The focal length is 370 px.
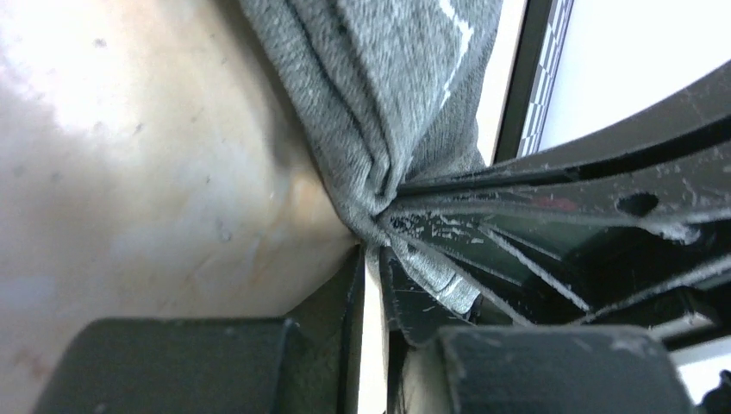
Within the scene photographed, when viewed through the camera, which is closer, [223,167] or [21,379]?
[21,379]

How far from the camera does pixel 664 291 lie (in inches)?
4.29

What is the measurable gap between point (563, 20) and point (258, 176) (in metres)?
0.502

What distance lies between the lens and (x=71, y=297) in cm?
6.2

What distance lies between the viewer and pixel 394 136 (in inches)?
4.24

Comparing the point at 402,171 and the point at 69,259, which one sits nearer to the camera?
the point at 69,259

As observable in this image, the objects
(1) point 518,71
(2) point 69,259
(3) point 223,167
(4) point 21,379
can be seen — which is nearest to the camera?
(4) point 21,379

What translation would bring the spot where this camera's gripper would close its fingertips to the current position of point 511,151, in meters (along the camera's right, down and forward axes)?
(0.136, -0.073, 0.211)

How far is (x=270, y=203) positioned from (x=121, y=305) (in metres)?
0.041

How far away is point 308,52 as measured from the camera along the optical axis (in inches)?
3.39

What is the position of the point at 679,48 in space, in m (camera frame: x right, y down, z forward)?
(0.438, -0.225, 0.524)

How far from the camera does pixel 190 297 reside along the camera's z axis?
0.274 ft

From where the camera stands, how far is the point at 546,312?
5.51 inches

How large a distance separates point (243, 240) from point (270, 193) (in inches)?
0.55

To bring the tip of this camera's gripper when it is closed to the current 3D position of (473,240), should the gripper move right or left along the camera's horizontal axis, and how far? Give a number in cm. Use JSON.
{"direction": "right", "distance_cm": 3.7}

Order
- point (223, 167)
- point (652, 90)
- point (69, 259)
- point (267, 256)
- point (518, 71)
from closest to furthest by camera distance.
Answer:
point (69, 259), point (223, 167), point (267, 256), point (518, 71), point (652, 90)

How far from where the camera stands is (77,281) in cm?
6.2

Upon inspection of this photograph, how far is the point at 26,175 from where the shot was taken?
0.053m

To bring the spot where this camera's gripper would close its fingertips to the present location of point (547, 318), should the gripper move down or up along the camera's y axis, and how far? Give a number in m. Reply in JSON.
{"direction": "down", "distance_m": 0.022}

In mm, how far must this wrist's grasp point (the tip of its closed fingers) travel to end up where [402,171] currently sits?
42

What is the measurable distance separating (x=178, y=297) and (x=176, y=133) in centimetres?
3.6

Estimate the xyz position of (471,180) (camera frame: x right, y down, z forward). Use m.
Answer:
(0.034, -0.009, 0.129)

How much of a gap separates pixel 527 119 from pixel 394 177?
0.989ft

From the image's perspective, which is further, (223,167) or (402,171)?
(402,171)

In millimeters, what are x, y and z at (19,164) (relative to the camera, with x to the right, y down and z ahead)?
(-49, -6, 52)

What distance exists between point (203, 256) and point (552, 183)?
0.348 feet

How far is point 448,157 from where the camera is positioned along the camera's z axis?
0.156 metres
